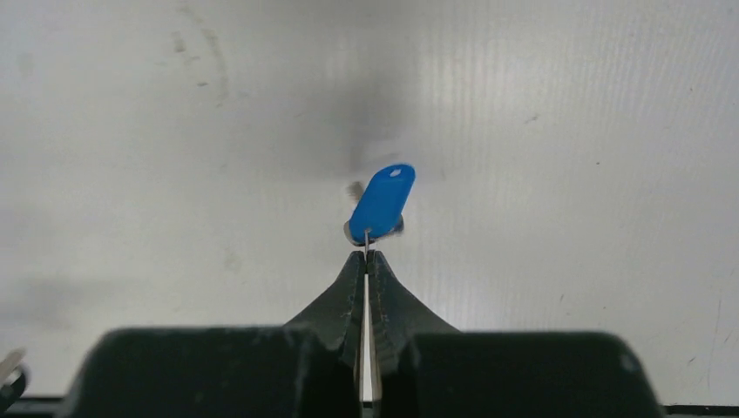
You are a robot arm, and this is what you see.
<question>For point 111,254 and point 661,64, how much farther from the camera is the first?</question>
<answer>5.2cm.</answer>
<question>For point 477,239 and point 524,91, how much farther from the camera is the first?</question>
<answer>3.3cm.</answer>
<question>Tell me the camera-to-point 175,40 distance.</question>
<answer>17.5cm.</answer>
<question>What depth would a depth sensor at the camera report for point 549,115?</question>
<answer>18.4cm.</answer>
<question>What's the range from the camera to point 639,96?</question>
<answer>17.8cm.</answer>
